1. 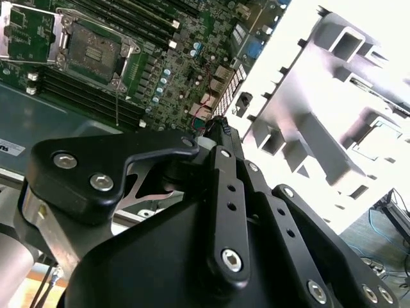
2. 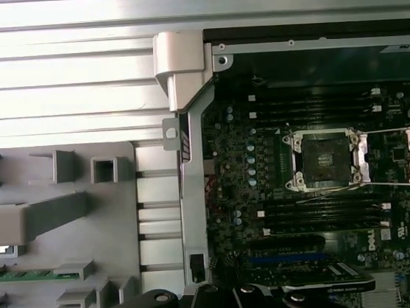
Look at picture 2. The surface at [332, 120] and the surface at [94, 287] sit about 36cm from each other.
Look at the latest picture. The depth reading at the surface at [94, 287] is 36cm.
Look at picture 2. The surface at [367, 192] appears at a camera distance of 35cm.
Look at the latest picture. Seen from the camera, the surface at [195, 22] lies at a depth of 38cm.
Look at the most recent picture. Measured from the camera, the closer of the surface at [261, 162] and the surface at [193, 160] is the surface at [193, 160].
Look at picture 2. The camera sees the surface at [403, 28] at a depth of 21cm.
